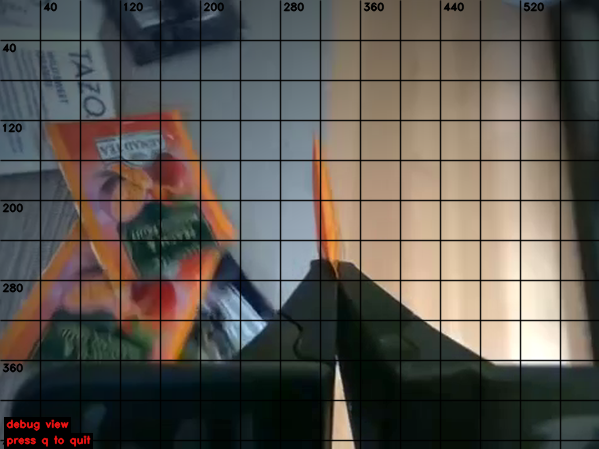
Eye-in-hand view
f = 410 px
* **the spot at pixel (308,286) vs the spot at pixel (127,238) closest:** the spot at pixel (308,286)
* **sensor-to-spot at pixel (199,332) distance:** 7 inches
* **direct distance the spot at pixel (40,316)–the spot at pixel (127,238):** 2 inches
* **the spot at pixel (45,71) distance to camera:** 7 inches
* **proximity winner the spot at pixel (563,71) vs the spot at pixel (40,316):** the spot at pixel (40,316)
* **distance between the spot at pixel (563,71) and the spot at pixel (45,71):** 18 inches
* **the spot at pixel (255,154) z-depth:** 9 inches
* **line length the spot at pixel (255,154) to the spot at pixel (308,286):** 6 inches
